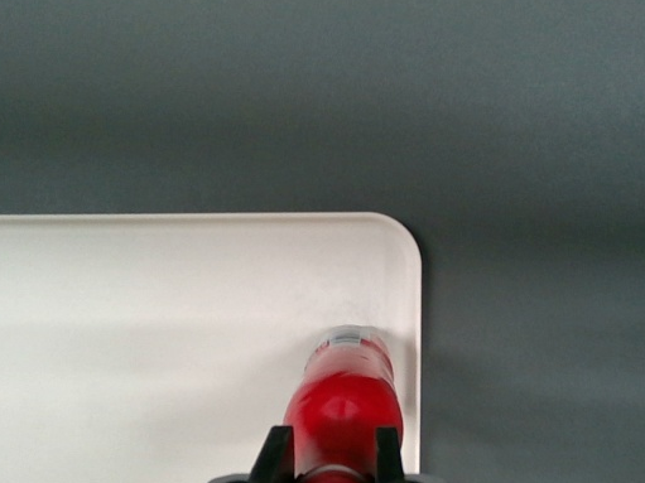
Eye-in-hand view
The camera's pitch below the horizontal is 83 degrees.
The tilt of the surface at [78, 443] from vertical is 90 degrees.
